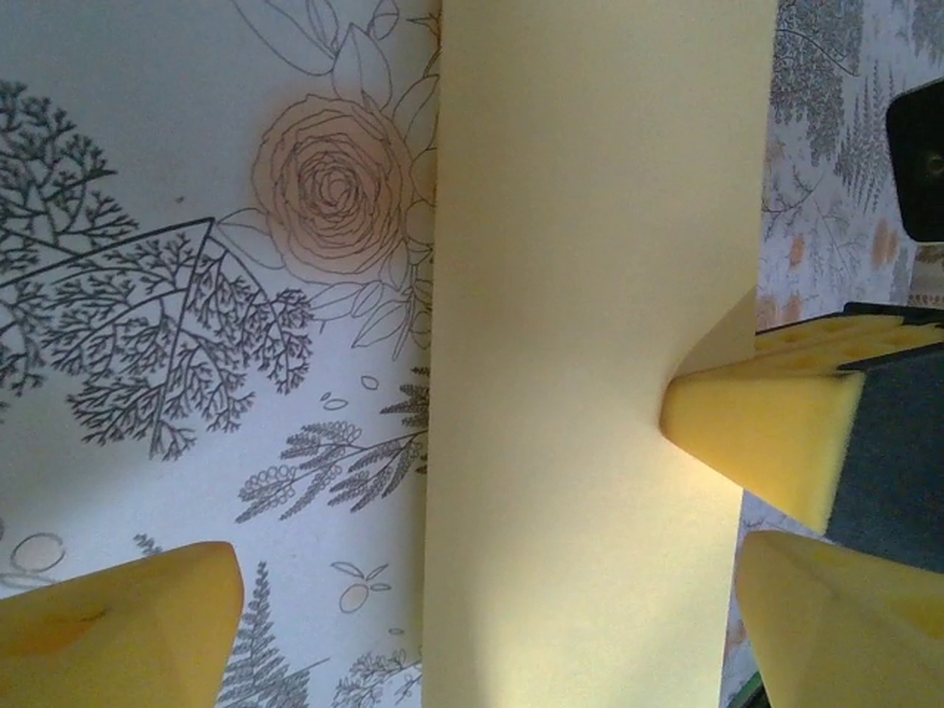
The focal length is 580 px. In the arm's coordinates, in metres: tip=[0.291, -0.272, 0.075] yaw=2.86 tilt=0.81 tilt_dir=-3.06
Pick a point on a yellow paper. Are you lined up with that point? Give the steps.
Yellow paper: at (601, 124)
Where the gripper would land if lowered straight down: (310, 469)
Error right in the picture: about 0.049 m
Error up in the picture: about 0.077 m
Picture right, in the arm's axes = (cos(yaw), sin(yaw)) = (cos(2.86), sin(2.86)) = (-0.961, 0.278)
Picture up, in the arm's axes = (-sin(yaw), cos(yaw)) = (-0.278, -0.961)
Move = error right * picture right + error up * picture up = 0.049 * (-0.961, 0.278) + 0.077 * (-0.278, -0.961) = (-0.068, -0.060) m
Target = tip + move = (0.291, -0.272) + (-0.068, -0.060) = (0.223, -0.332) m
Distance to move = sqrt((-0.068)^2 + (-0.060)^2) = 0.091 m
Lined up (within 0.02 m)? 0.091 >= 0.02, so no
